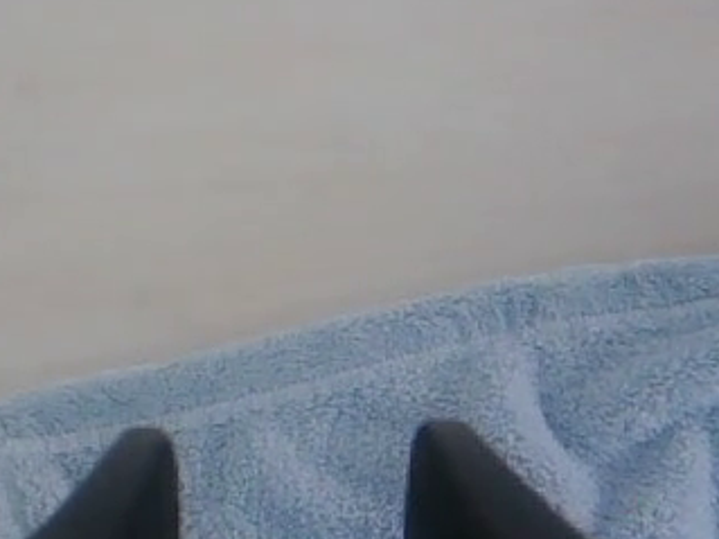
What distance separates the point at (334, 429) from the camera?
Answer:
38.0 cm.
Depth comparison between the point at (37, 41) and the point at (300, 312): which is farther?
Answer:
The point at (37, 41).
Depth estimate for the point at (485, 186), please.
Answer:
43.6 cm.
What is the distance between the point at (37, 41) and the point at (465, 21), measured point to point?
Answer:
19.0 cm.
